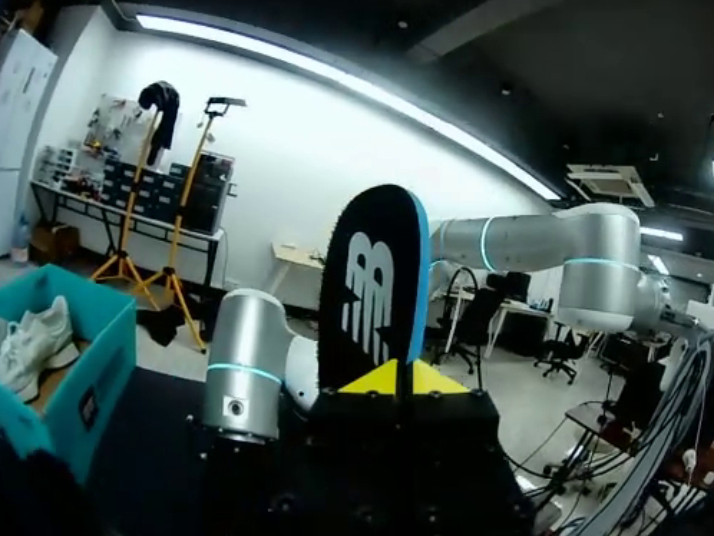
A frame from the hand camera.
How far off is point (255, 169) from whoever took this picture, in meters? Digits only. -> 2.70
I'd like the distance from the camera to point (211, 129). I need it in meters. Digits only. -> 2.45
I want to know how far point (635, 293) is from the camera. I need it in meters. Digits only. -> 0.28
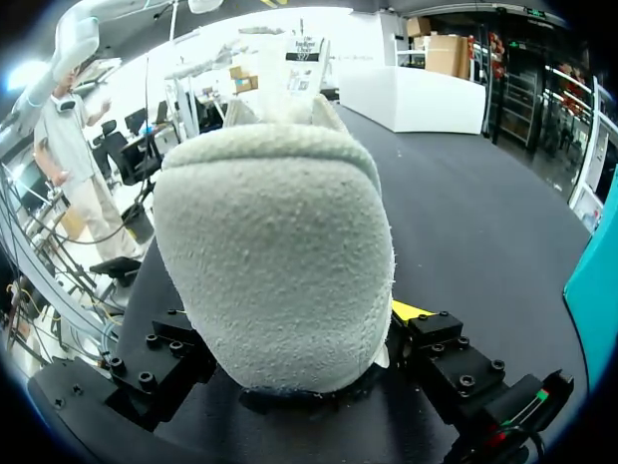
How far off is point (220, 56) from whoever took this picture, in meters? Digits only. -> 1.03
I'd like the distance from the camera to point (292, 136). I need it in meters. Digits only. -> 0.05
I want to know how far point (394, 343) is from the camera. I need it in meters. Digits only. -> 0.08
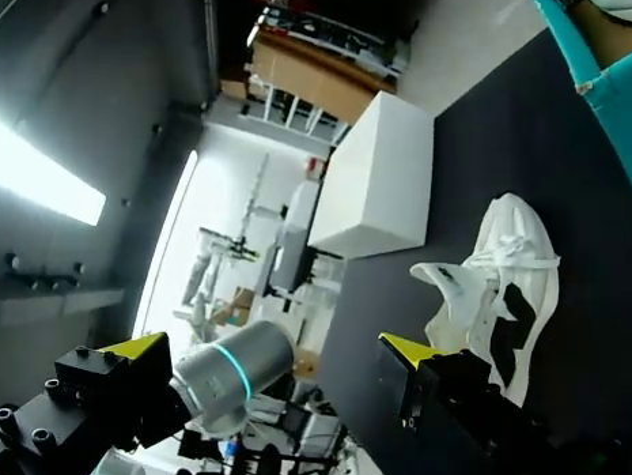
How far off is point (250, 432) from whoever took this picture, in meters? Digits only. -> 2.17
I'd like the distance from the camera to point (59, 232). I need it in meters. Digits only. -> 2.28
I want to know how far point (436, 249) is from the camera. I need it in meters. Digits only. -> 0.48
